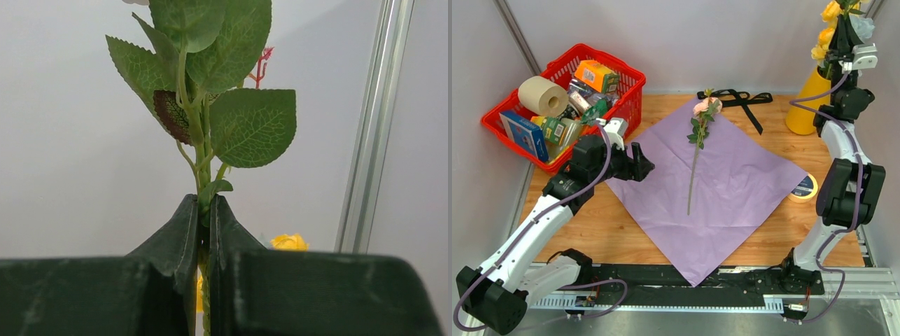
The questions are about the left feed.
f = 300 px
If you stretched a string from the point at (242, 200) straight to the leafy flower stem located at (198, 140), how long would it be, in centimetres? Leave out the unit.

31.3

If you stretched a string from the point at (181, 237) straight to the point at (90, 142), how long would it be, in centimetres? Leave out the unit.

36.5

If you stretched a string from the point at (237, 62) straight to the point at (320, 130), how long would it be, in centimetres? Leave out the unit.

35.6

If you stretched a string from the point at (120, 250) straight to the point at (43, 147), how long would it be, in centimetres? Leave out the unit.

17.7

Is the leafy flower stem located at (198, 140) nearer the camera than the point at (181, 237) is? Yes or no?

No.

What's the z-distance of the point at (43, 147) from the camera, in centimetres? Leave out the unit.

39.7

